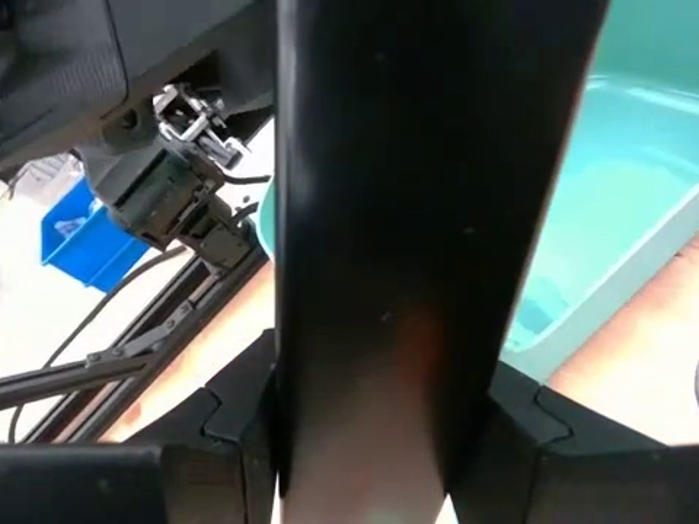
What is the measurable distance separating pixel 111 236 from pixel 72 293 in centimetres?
54.8

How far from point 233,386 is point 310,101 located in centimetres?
4.7

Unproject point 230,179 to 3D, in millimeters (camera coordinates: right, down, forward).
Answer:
(-109, -76, 424)

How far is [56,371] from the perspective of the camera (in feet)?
1.302

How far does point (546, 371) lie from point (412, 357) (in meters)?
0.204

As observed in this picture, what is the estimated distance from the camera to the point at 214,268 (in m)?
0.445

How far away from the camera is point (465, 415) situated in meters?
0.071

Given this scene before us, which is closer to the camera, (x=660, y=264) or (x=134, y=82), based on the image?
(x=134, y=82)

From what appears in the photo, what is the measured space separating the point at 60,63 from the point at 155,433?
0.262 ft

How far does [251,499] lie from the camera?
6.3 cm

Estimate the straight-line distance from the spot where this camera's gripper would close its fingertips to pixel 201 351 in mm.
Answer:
363

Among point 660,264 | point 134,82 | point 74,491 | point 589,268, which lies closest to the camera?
point 74,491

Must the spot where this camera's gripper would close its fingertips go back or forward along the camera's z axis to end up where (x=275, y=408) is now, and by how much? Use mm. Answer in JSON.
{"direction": "back", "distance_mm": 33}

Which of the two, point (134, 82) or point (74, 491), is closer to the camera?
point (74, 491)

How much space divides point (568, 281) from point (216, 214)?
0.282m

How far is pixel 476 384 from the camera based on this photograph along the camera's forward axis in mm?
67

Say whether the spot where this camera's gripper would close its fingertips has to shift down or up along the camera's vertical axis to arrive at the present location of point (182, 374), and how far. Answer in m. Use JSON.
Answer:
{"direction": "down", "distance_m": 0.088}

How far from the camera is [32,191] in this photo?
3332mm

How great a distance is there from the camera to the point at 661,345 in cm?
26.4

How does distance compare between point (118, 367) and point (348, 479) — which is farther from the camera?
point (118, 367)

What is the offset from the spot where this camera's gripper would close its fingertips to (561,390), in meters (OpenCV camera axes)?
(0.118, 0.054, 0.166)

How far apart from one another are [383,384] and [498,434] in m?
0.019

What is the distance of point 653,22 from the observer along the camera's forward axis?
0.306 m

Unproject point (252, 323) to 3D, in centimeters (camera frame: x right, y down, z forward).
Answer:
(-8.9, 5.6, 42.3)

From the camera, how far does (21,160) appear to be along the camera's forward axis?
9.7 centimetres

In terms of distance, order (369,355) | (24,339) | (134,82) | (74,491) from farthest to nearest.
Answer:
(24,339)
(134,82)
(369,355)
(74,491)

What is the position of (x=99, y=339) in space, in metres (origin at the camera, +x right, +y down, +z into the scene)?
(-0.289, 0.090, 0.519)
